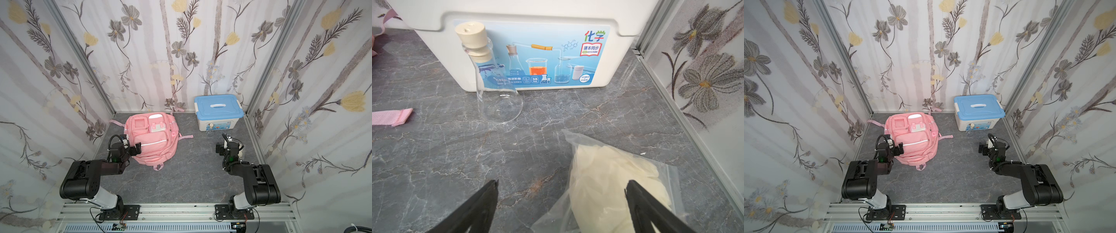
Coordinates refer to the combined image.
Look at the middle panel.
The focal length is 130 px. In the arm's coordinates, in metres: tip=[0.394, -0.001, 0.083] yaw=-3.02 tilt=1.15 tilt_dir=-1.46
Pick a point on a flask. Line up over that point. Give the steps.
Flask: at (497, 84)
Going straight down, the gripper lands at: (557, 205)
Offset right in the image ≈ -0.090 m
Offset up in the image ≈ 0.128 m
Image right, in the arm's axes = (cos(yaw), sin(yaw)) = (cos(-3.02), sin(-3.02)) = (-0.993, -0.121)
Image up, in the arm's axes = (-sin(yaw), cos(yaw)) = (0.121, -0.993)
Move = offset right × image right + offset up × image up = -0.090 × (-0.993, -0.121) + 0.128 × (0.121, -0.993) = (0.105, -0.116) m
New position = tip + move = (0.394, -0.001) + (0.105, -0.116) = (0.499, -0.117) m
Length of the move = √(0.105² + (-0.116)²) = 0.156 m
Already lined up (within 0.02 m)? 0.156 ≥ 0.02, so no
